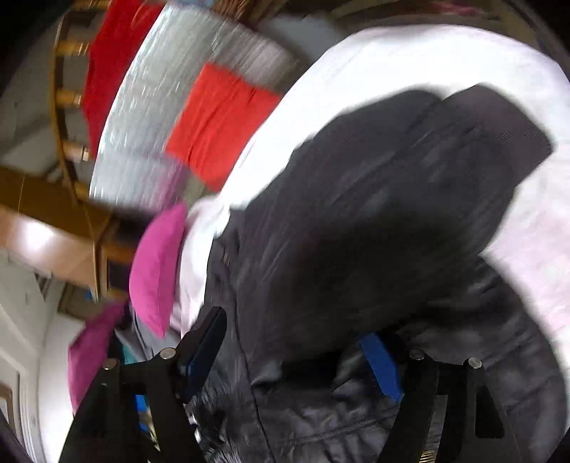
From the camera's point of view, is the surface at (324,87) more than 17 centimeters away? Yes.
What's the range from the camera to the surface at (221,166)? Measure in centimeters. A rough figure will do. The distance from the camera to the surface at (221,166) is 64 centimeters.
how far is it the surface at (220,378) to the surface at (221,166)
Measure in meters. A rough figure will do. In the real scene, the surface at (220,378) and the surface at (221,166) are separated by 0.59 meters, point to point.
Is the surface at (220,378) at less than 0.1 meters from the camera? No.
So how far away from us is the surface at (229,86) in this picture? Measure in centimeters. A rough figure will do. From the viewpoint of this photo, the surface at (229,86) is 54 centimeters away.
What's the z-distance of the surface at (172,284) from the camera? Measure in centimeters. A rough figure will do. The surface at (172,284) is at a depth of 60 centimeters.
